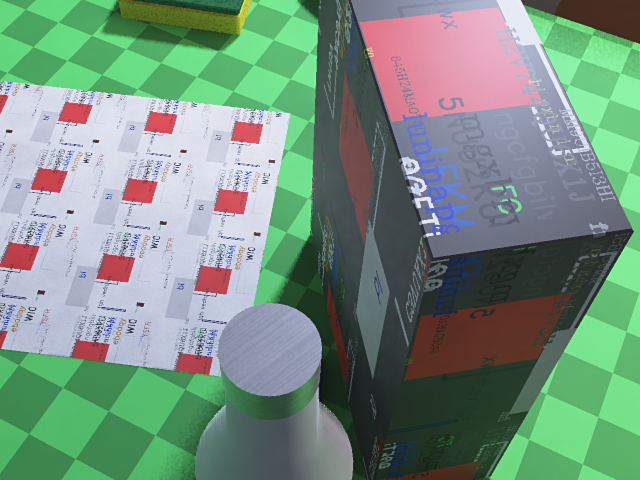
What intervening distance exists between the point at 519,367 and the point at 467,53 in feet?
0.418

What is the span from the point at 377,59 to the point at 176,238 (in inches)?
10.56

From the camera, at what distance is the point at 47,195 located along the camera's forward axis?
0.561 m

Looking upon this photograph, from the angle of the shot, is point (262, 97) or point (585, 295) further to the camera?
point (262, 97)

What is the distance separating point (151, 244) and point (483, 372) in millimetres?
270

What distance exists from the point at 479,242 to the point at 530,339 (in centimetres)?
7.6

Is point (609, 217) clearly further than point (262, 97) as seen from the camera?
No

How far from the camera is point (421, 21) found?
323 mm

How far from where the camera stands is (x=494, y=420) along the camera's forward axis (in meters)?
0.390

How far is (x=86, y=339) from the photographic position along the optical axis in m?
0.501

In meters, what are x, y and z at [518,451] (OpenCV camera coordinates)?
(0.110, 0.117, 0.471)

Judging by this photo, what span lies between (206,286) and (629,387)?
25.9cm

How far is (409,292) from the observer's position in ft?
0.972

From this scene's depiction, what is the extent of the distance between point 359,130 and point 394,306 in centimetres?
7.3

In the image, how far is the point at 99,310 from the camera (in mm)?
513

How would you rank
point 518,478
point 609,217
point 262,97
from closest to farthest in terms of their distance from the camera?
1. point 609,217
2. point 518,478
3. point 262,97

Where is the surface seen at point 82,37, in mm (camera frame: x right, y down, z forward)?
(-181, -155, 647)

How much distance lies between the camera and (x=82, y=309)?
51.3cm

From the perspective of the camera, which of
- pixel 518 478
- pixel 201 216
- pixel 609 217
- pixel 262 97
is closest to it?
pixel 609 217

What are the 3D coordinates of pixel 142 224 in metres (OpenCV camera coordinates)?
(-0.115, -0.010, 0.550)

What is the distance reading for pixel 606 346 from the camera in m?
0.510

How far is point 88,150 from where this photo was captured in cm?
58.4

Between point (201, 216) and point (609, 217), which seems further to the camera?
point (201, 216)
